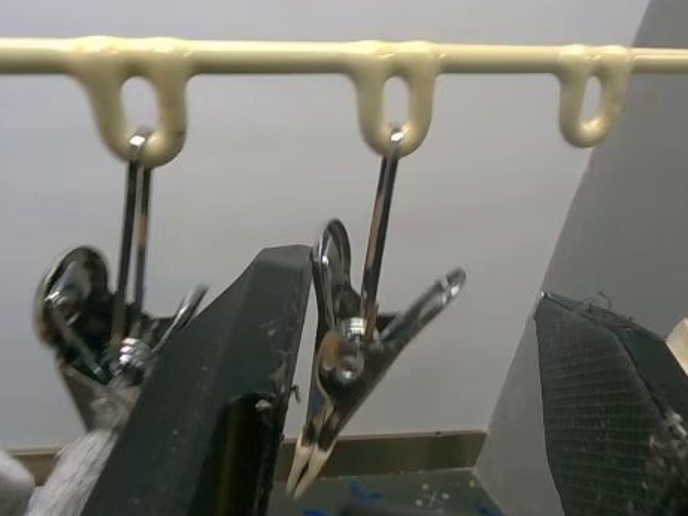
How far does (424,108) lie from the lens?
13.1 cm

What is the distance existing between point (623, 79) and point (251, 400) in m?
0.114

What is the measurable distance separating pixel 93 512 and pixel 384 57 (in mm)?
98

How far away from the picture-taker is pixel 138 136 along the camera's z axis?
0.131 meters

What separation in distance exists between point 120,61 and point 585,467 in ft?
0.364

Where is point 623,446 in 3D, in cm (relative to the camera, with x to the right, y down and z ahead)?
(3.6, 2.4, 7.2)

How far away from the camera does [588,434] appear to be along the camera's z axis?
81 millimetres

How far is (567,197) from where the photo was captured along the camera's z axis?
3.075 feet

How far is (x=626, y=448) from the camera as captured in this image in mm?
72

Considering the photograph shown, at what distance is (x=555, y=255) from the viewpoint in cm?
98.3

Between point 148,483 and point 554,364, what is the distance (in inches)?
2.57

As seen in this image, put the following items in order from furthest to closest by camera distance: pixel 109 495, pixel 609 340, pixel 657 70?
pixel 657 70
pixel 609 340
pixel 109 495

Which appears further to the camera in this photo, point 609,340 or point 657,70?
point 657,70

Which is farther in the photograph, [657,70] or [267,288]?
[657,70]

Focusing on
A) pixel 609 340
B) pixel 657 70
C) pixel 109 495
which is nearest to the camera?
pixel 109 495

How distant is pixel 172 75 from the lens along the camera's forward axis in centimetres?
12.4

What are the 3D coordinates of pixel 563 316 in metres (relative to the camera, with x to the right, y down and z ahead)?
(0.037, 0.010, 0.097)

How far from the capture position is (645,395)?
0.070m

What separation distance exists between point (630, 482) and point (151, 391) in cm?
5.9

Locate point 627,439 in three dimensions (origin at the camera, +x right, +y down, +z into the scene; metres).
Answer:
(0.036, 0.023, 0.072)

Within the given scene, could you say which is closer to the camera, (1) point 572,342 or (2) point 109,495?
(2) point 109,495

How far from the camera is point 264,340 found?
0.074 m

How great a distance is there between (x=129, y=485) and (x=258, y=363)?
1.9cm
